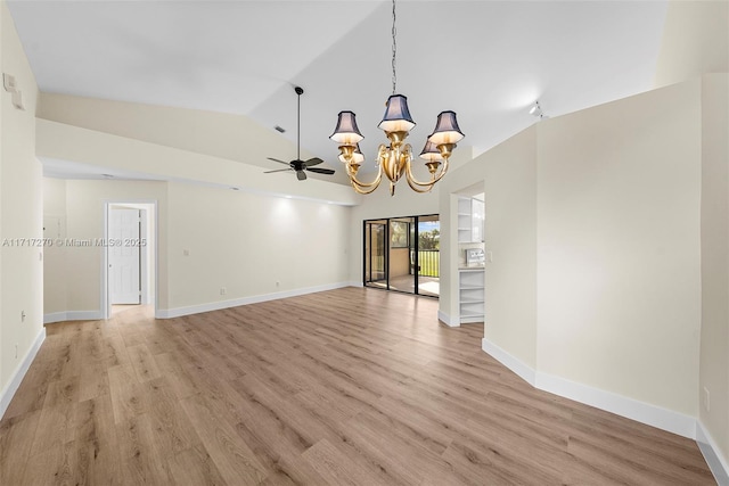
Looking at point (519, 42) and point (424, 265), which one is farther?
point (424, 265)

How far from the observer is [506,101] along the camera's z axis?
4.18 meters

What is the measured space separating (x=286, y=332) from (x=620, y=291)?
3898 mm

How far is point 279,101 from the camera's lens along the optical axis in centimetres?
492

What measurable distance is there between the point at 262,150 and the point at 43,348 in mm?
4737

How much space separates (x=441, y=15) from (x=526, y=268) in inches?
113

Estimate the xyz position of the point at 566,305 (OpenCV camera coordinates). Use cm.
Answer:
(178, 55, 234)

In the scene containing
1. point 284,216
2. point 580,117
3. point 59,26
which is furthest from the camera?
point 284,216

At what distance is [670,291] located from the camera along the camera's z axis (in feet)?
6.28

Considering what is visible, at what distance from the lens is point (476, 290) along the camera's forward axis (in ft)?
15.5

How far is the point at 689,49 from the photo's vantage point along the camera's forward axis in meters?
2.19

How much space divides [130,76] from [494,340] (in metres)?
6.04

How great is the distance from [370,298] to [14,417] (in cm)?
534

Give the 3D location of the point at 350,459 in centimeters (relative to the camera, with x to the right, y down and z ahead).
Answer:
(-9, 136, 167)

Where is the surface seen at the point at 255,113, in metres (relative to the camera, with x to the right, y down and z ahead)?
(-2.26, -2.70, 5.52)

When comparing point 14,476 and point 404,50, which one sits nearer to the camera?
point 14,476

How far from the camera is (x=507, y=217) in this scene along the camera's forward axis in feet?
9.61

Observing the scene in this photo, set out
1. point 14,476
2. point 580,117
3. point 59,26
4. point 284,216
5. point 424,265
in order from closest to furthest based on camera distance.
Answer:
point 14,476 < point 580,117 < point 59,26 < point 284,216 < point 424,265

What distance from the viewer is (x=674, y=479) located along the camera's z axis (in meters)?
1.51

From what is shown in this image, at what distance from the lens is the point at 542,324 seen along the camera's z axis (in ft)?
8.08

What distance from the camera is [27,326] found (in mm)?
3025

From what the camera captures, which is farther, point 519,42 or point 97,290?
point 97,290

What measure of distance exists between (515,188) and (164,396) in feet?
12.8
